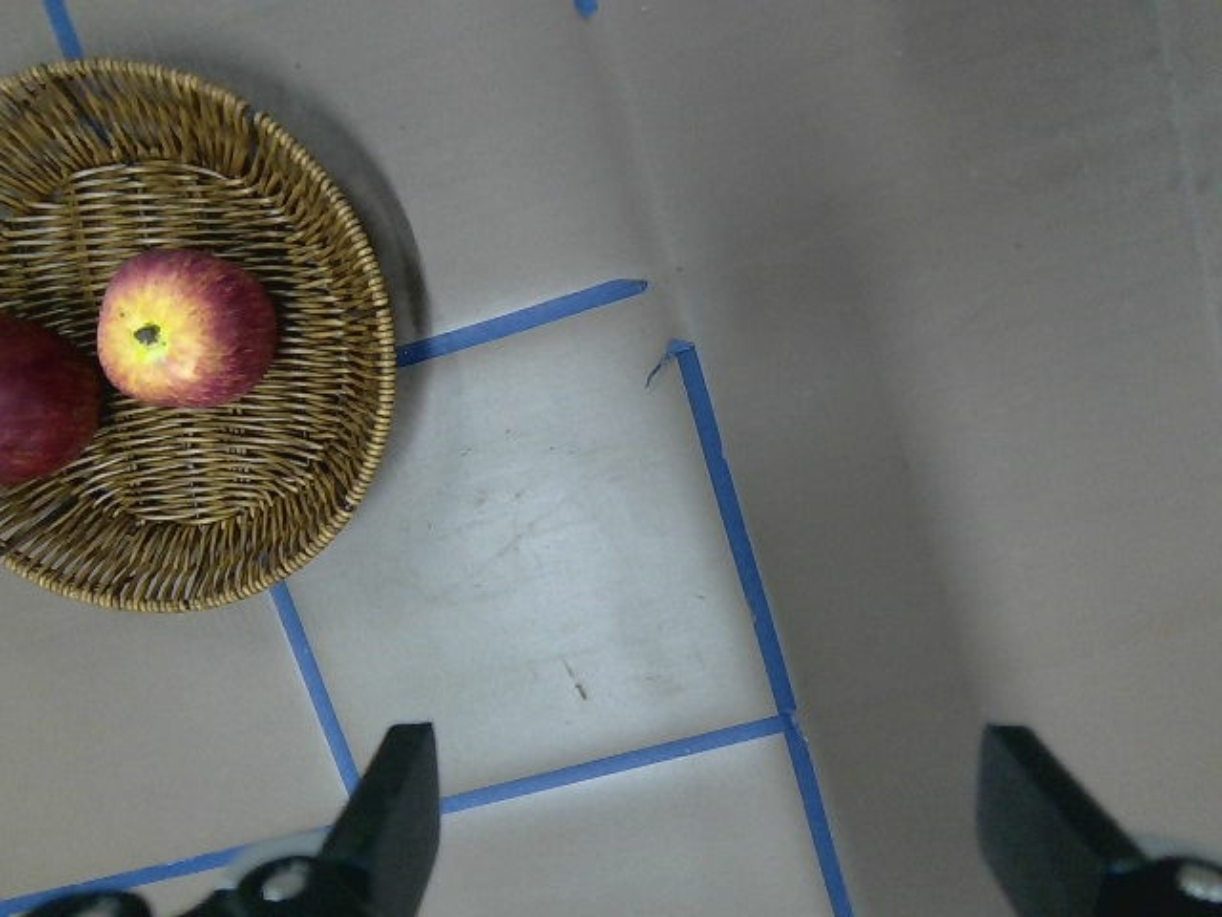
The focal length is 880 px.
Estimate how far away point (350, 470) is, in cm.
41.7
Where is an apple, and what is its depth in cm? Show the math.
Location: (188, 319)
Edge pixels: (187, 251), (187, 405)
Size in pixels = 405 − 251 = 154 px
Physical size ≈ 6.6 cm
Distance from the camera = focal length × physical size ÷ size in pixels = 880 × 6.6 ÷ 154 = 37.7 cm
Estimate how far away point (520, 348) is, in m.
0.431
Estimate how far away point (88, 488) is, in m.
0.451
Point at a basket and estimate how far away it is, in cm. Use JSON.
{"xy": [184, 511], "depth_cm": 45.0}
